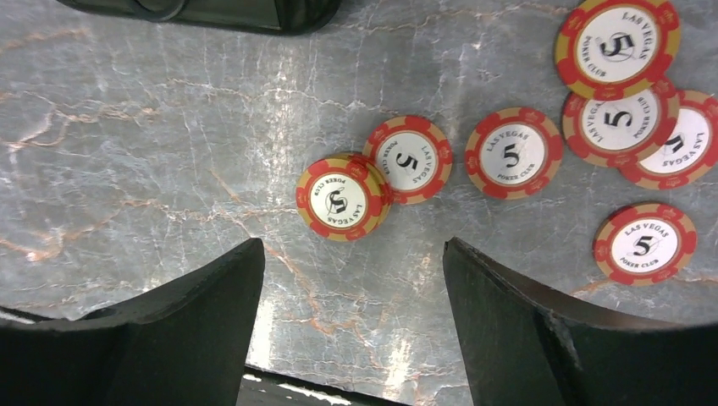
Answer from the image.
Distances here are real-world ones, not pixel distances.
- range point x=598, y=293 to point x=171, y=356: 183 millimeters
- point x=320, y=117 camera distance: 165 millimeters
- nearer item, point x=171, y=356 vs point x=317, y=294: Point x=171, y=356
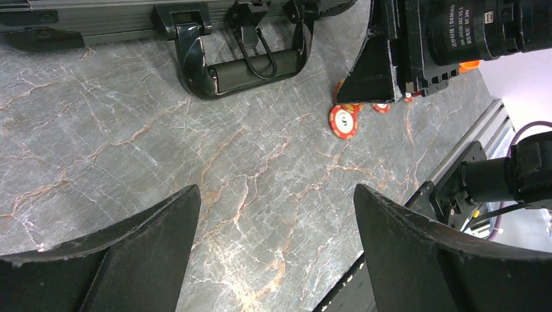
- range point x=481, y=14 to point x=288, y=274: 246 millimeters
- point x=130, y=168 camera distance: 194 millimeters
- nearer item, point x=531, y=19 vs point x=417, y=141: Point x=531, y=19
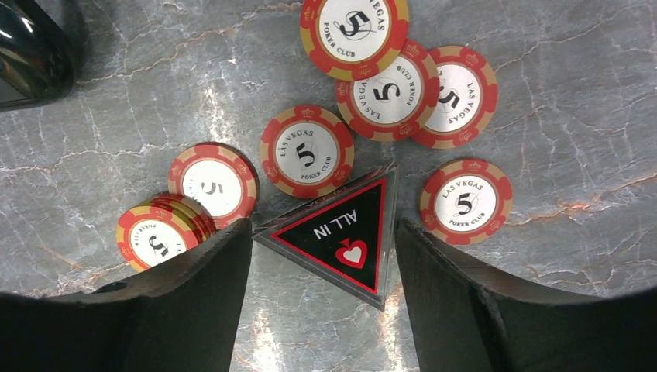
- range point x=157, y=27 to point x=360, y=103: 85 millimeters
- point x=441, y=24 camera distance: 126 millimeters
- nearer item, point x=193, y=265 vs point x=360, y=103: Point x=193, y=265
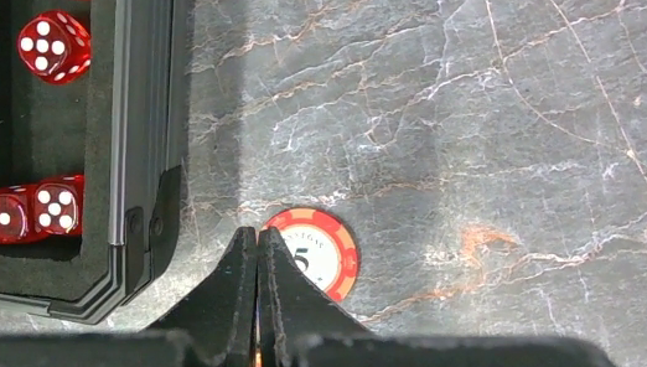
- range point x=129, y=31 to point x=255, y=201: 81 millimeters
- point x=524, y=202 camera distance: 192 millimeters
